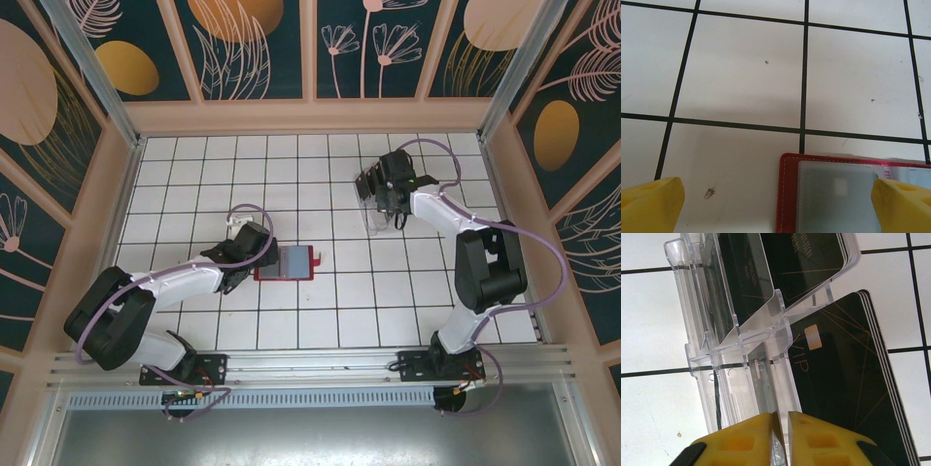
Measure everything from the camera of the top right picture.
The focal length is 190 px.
excess range of the point at (729,111) relative to the point at (662,195) = 0.07 m
excess range of the point at (673,118) relative to the point at (631,205) = 0.08 m
the point at (861,128) camera depth = 0.15 m
measured depth of the card holder at (788,193) = 0.13 m
line length the card holder at (788,193) to the point at (631,205) = 0.09 m
3D dist the point at (861,128) to the point at (871,132) = 0.01 m
